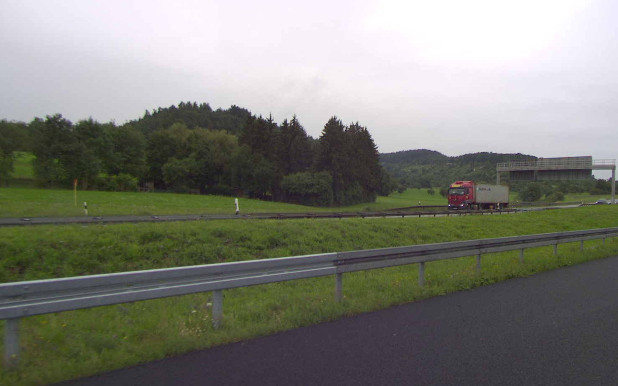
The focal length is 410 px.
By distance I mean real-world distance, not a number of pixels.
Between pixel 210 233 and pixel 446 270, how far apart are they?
528 centimetres

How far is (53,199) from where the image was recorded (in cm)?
4139

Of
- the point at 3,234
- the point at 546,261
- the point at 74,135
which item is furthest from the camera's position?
the point at 74,135

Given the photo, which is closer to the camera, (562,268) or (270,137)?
(562,268)

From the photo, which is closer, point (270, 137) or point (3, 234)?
point (3, 234)

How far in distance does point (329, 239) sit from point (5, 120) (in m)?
56.5

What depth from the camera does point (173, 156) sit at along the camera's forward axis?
7818cm

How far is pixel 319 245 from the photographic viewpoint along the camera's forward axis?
10.5 m

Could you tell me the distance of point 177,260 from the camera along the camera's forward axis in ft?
27.0

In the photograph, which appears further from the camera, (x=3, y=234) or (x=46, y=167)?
(x=46, y=167)

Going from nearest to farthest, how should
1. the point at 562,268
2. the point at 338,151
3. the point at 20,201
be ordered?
the point at 562,268 → the point at 20,201 → the point at 338,151

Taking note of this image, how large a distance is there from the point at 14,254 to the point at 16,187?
53.5 meters

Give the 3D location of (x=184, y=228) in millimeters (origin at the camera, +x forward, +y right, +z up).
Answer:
(9843, -2922, -813)

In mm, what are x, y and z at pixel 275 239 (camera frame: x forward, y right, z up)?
(10179, -832, -1093)

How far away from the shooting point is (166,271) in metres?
7.74

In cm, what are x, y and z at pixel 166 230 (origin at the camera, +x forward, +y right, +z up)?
(953, -324, -82)

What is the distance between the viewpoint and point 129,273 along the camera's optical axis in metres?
7.47

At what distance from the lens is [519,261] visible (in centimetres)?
920

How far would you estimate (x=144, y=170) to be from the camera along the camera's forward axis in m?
76.8

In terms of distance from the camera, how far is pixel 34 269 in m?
6.86

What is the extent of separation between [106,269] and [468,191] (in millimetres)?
51568

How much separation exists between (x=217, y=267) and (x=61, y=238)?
9.71ft

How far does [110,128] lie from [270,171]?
28762 millimetres
